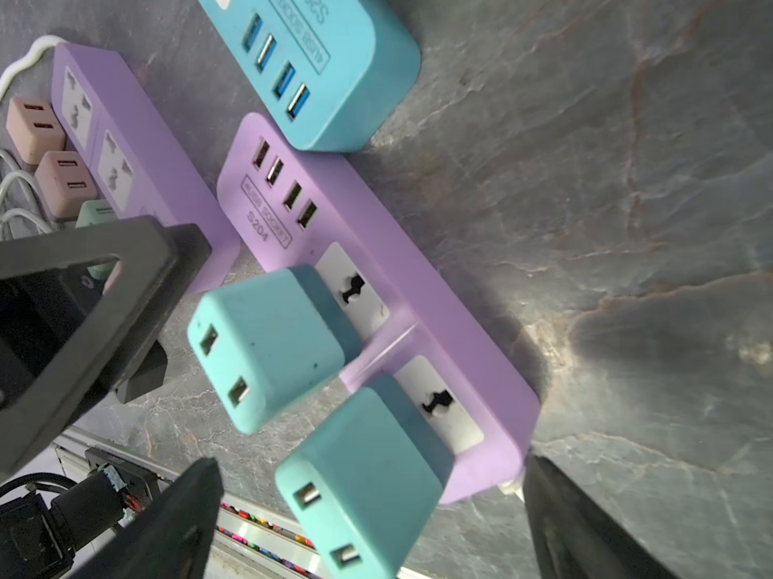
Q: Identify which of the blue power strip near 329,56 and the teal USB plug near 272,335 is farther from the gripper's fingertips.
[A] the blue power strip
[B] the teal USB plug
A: A
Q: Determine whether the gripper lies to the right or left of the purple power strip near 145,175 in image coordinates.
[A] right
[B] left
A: A
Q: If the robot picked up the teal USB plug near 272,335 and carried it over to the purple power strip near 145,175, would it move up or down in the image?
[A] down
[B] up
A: B
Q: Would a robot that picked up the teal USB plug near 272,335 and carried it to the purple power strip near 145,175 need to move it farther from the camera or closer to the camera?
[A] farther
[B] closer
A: A
